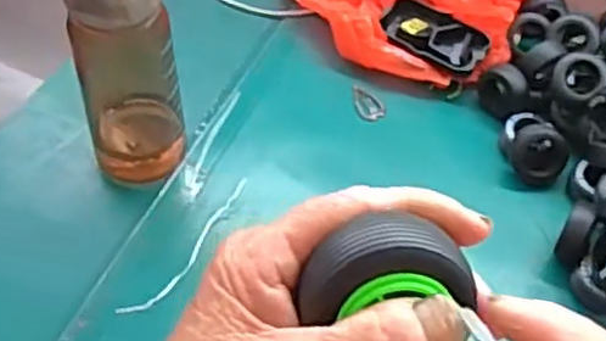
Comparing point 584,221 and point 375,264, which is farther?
point 584,221

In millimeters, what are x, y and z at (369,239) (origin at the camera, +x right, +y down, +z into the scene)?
(19, 19, 220)

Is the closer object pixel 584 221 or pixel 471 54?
pixel 584 221

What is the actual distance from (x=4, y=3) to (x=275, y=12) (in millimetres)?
1253

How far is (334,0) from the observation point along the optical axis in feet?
2.611

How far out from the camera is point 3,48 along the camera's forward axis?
188.9 cm

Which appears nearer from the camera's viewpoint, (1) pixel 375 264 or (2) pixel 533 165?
(1) pixel 375 264

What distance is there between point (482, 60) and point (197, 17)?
292 millimetres

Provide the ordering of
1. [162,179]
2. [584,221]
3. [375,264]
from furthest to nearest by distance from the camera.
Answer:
[162,179]
[584,221]
[375,264]

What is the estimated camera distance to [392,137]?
734 millimetres

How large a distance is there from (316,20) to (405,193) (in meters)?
0.597

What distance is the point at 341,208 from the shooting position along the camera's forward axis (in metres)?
0.226

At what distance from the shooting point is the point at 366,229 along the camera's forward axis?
0.729 ft

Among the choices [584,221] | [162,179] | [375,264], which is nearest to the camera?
[375,264]

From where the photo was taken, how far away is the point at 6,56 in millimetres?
1900

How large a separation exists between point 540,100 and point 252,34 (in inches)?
11.45

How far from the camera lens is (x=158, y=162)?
0.690 m

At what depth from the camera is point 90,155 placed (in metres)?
0.702

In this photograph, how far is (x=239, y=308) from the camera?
0.219 meters

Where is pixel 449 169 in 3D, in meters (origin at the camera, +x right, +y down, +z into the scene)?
(0.136, -0.001, 0.722)

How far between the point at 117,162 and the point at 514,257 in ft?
1.150

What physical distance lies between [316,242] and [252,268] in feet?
0.064

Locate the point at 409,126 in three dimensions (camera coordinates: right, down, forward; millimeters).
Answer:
(101, -42, 741)
